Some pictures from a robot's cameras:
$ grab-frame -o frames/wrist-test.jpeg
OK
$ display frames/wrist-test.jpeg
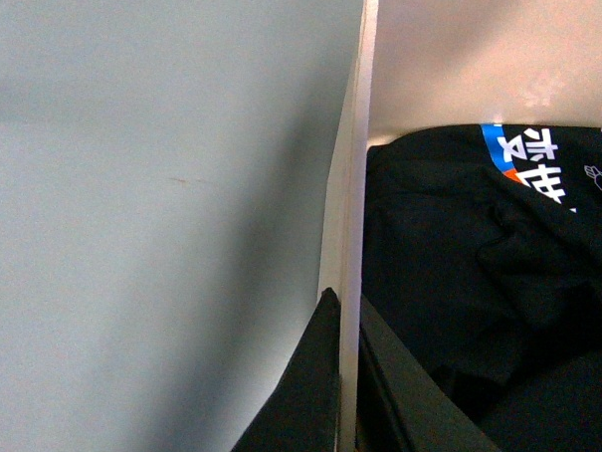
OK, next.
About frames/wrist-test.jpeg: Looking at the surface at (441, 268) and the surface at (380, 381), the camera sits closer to the surface at (380, 381).
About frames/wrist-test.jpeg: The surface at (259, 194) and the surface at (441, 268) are 164 millimetres apart.
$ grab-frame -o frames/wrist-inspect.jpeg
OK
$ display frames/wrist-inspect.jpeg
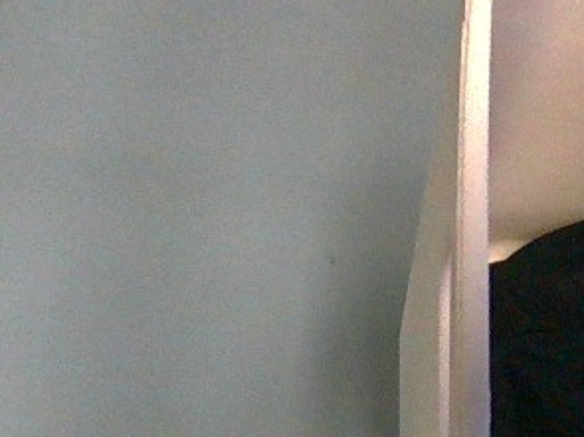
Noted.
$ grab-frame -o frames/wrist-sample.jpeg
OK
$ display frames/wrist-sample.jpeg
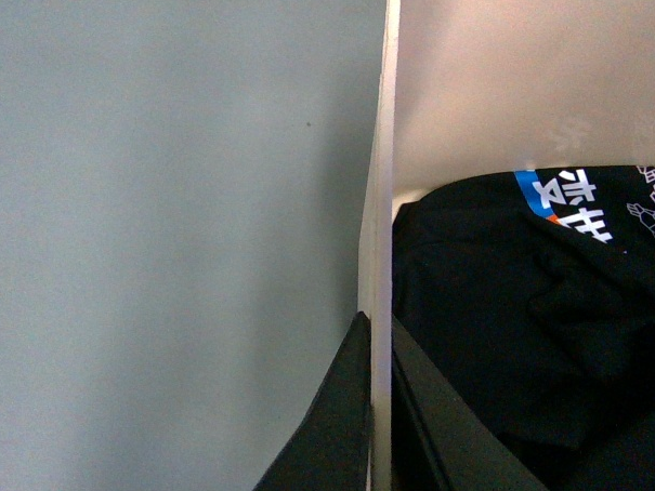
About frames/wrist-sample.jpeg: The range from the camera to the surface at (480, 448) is 63 millimetres.
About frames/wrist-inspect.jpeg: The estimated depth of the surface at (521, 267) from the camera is 273 millimetres.
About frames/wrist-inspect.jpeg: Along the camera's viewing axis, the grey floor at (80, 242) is 457 millimetres out.
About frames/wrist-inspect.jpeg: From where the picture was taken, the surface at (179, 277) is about 442 millimetres away.
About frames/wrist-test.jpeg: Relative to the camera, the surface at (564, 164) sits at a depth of 271 millimetres.
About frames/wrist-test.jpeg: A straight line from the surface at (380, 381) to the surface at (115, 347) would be 285 millimetres long.
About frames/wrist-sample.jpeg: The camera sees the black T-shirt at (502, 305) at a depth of 265 millimetres.
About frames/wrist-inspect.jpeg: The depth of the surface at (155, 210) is 464 millimetres.
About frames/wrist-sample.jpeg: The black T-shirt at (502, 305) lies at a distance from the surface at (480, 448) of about 220 millimetres.
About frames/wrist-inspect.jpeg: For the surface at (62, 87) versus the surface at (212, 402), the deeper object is the surface at (62, 87).
